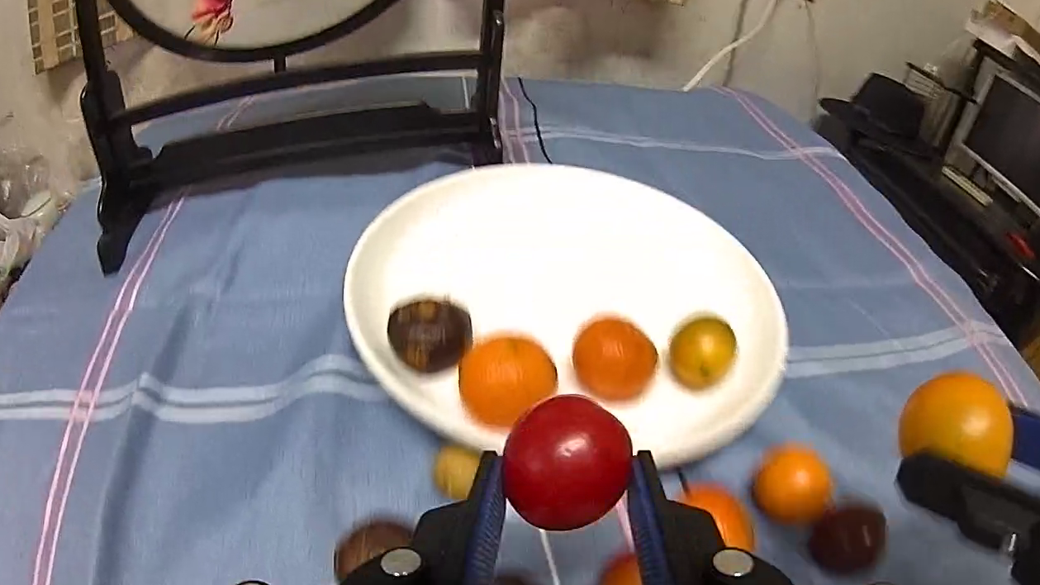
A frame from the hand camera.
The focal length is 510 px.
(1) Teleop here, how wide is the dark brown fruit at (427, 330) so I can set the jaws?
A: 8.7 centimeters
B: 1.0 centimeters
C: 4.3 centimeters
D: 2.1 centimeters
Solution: C
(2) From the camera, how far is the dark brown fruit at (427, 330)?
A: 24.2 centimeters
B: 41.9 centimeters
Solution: A
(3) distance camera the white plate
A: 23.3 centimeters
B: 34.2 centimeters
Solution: B
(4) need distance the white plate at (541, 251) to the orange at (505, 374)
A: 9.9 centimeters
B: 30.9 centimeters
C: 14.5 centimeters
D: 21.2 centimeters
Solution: C
